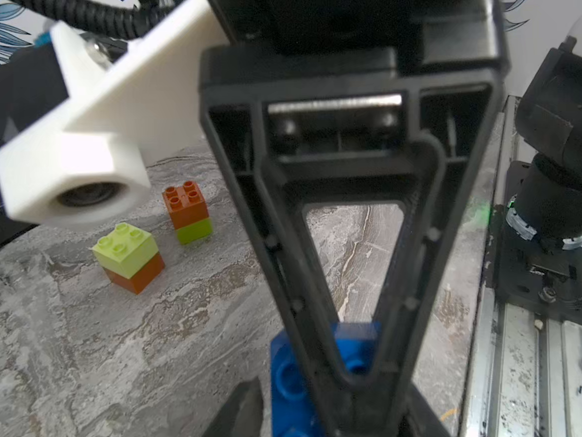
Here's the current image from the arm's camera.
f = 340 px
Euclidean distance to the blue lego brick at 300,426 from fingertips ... 1.1 cm
